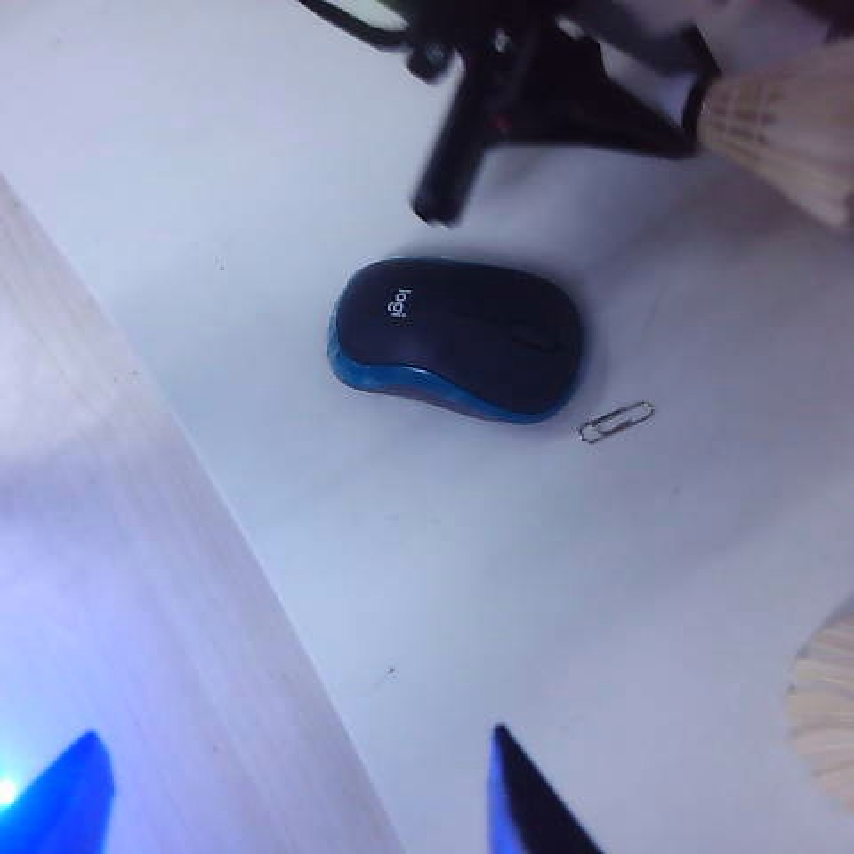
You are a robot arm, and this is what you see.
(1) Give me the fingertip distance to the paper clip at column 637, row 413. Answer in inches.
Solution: 9.3 inches
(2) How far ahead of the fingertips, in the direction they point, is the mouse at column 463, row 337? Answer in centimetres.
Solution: 20.0 centimetres
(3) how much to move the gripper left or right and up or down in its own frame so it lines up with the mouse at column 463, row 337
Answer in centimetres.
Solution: right by 3.4 centimetres / down by 4.2 centimetres
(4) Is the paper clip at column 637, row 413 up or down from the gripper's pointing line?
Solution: down
